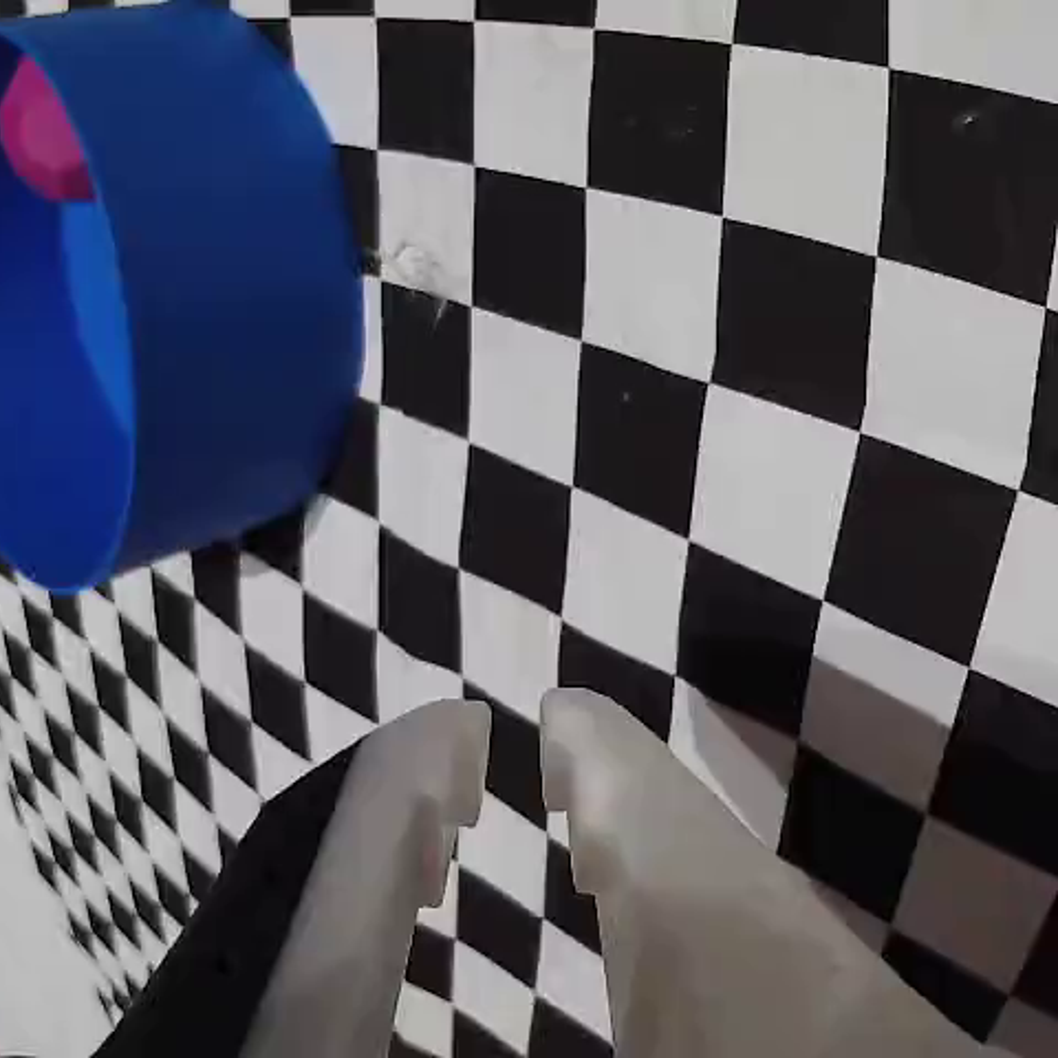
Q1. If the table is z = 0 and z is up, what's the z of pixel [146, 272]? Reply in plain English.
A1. Its height is 0.037 meters.

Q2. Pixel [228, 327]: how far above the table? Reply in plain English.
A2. It's 0.025 meters up.

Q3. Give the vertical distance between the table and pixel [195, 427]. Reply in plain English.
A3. Its height is 0.031 meters.

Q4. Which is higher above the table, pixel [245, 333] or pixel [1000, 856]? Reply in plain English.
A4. It's pixel [245, 333].

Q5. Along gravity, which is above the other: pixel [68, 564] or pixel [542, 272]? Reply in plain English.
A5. Pixel [68, 564] is higher.

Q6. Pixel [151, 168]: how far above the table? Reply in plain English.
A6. Its height is 0.032 meters.

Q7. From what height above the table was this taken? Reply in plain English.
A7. It's 0.114 meters up.

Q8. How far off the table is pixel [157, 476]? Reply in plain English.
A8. It's 0.036 meters up.

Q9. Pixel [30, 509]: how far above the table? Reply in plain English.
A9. Its height is 0.031 meters.

